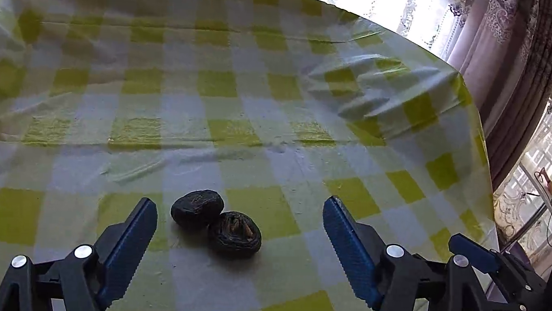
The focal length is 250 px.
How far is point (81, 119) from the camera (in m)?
0.254
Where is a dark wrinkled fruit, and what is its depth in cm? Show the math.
Pixel: (196, 210)
Edge pixels: (175, 222), (220, 196)
Apparent span = √((220 - 175)² + (222 - 196)²) = 52 px
True span ≈ 3.9 cm
Depth = focal length · true span / apparent span = 250 · 3.9 / 52 = 18.8 cm
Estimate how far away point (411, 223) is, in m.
0.240
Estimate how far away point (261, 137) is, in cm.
30.5
